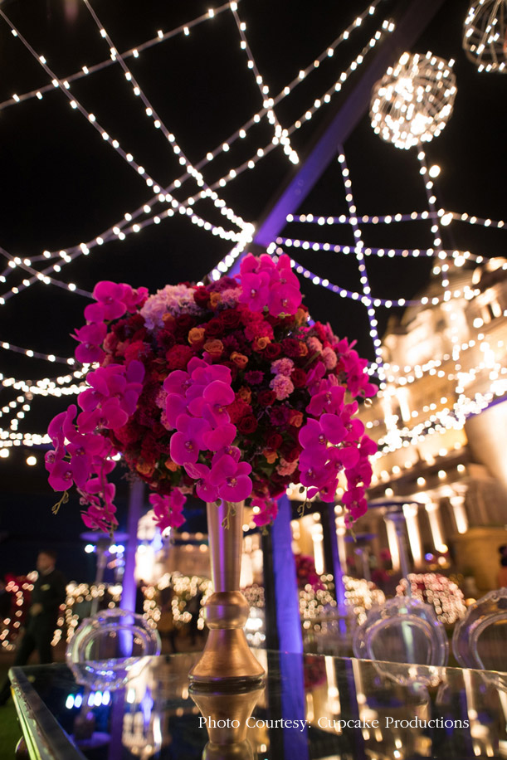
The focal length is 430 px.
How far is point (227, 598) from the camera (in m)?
0.89
